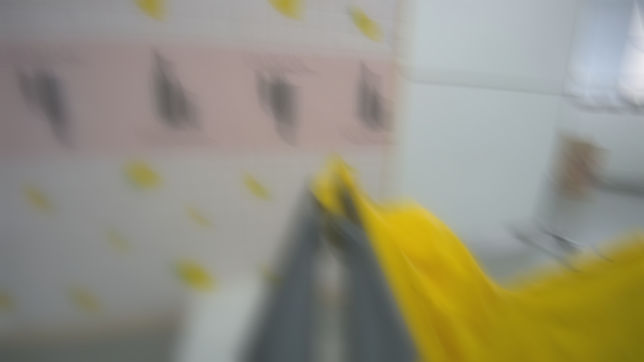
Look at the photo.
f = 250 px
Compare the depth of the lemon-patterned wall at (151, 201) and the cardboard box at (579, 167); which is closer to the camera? The lemon-patterned wall.
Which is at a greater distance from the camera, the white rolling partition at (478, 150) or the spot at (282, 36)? The white rolling partition at (478, 150).
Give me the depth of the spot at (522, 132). 48.0 inches.
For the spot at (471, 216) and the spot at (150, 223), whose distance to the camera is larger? The spot at (471, 216).
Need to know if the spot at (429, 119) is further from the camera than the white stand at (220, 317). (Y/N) Y.
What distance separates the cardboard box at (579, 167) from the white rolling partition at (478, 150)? 78.2 inches.
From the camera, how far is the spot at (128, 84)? 24.6 inches.
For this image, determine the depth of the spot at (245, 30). 26.1 inches.
